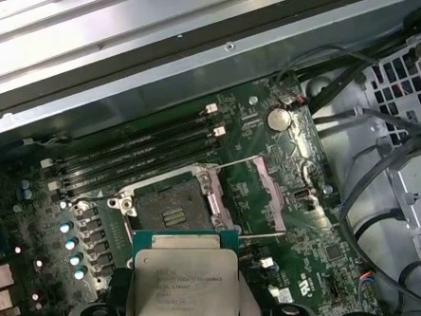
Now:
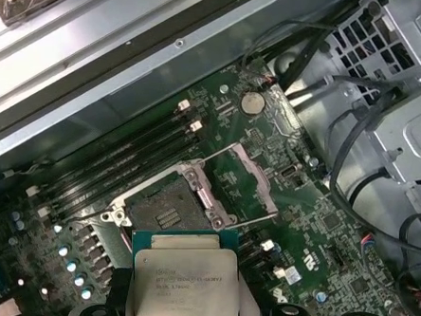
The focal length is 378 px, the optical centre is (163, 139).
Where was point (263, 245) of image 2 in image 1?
[262, 261]
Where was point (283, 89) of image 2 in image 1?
[311, 112]
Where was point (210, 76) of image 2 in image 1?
[242, 85]
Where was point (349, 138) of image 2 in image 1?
[370, 172]
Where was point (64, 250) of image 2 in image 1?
[66, 228]
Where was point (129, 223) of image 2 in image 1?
[134, 214]
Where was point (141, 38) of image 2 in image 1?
[191, 34]
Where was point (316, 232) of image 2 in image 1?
[316, 259]
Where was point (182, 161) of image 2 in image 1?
[198, 163]
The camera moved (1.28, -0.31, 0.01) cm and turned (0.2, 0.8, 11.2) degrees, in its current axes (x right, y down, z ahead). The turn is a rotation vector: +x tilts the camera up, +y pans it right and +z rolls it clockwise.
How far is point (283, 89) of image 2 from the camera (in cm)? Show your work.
In image 1: (311, 112)
Lens distortion: small
Without the rotation = (311, 112) rotated by (-0.2, -0.8, -11.2) degrees = (297, 86)
Shift in x = 297 - 283 = 14 px
Pixels from centre = 297 - 163 = 134 px
Depth = (focal length × move right - pixels from centre × move ahead) / shift = (378 × 1.28 - 134 × 0.01) / 14 = (483.84 - 1.34) / 14 = 482.5 / 14 = 34.5 cm
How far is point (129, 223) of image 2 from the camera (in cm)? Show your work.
In image 1: (134, 214)
Lens distortion: small
Without the rotation = (134, 214) rotated by (-0.2, -0.8, -11.2) degrees = (144, 220)
Shift in x = 144 - 129 = 15 px
Pixels from centre = 144 - 163 = -19 px
Depth = (focal length × move right - pixels from centre × move ahead) / shift = (378 × 1.28 - (-19) × 0.01) / 15 = (483.84 - (-0.19)) / 15 = 484.03 / 15 = 32.3 cm
